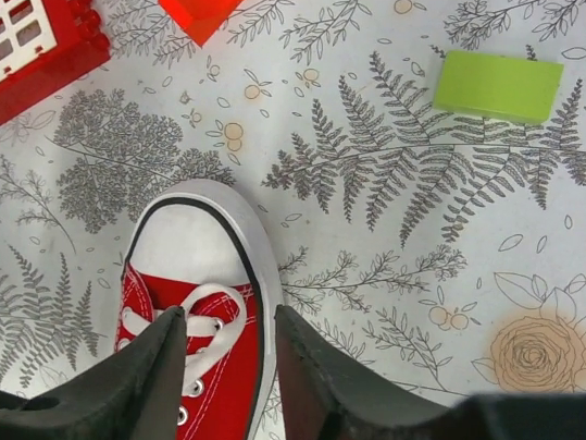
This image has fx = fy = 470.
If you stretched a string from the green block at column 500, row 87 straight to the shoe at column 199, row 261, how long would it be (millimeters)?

about 164 millimetres

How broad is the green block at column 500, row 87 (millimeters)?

about 28 millimetres

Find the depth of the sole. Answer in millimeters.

about 236 millimetres

